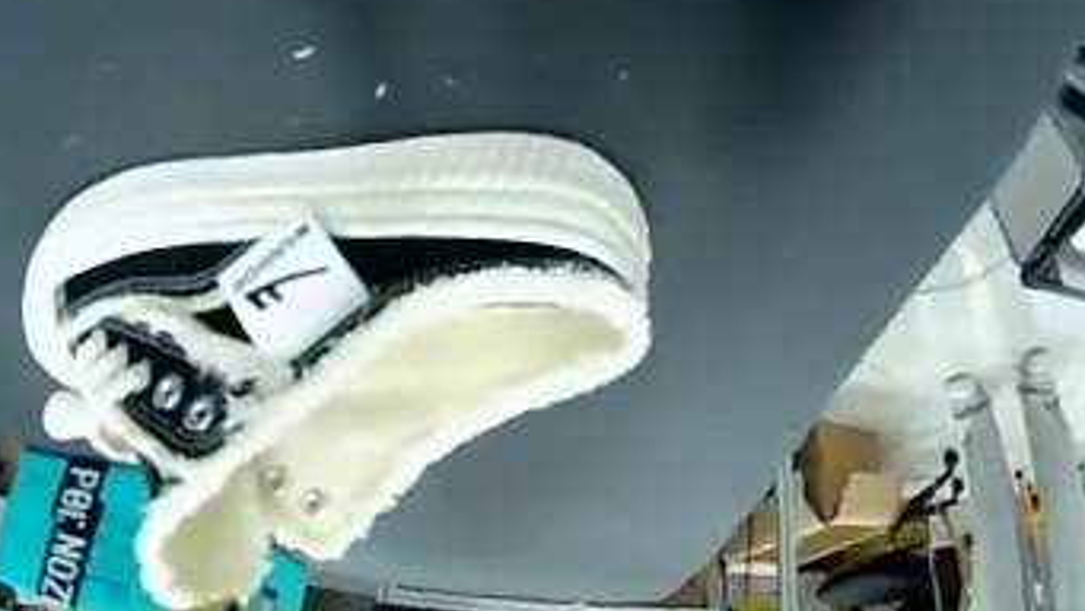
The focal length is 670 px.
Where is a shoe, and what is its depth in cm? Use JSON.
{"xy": [281, 332], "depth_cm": 18.0}
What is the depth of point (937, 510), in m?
2.01
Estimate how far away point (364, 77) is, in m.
0.17
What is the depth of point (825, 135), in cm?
16.5
